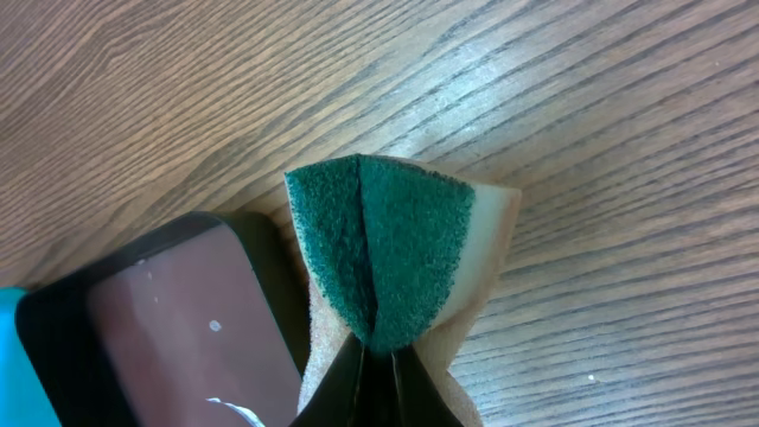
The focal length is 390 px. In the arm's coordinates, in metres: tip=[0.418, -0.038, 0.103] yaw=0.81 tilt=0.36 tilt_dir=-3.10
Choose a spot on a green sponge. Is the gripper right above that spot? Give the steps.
Green sponge: at (381, 211)
Where the gripper would land: (375, 353)
Gap right in the image ≈ 0.002 m
Gap up in the image ≈ 0.036 m
Image right, in the arm's axes = (cos(yaw), sin(yaw)) = (cos(0.81), sin(0.81)) = (0.689, 0.724)
Image up, in the arm's axes = (-sin(yaw), cos(yaw)) = (-0.724, 0.689)
Move = gap right × image right + gap up × image up = 0.002 × (0.689, 0.724) + 0.036 × (-0.724, 0.689) = (-0.025, 0.026) m
New position = tip + move = (0.418, -0.038) + (-0.025, 0.026) = (0.393, -0.012) m
Length of the move = √((-0.025)² + 0.026²) = 0.036 m
Lined up (within 0.02 m)? 0.036 ≥ 0.02, so no
